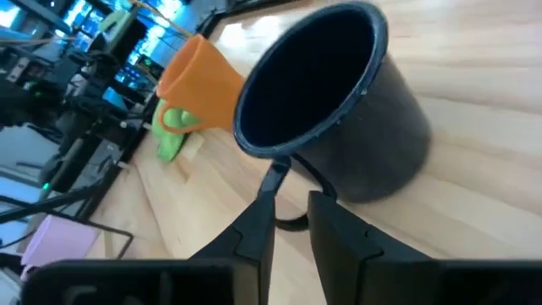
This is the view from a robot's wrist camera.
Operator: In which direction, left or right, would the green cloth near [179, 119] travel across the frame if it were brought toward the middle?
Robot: right
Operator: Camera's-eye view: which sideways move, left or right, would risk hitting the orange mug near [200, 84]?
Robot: left
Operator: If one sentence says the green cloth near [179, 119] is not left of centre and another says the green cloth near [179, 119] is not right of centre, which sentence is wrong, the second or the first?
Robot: the first
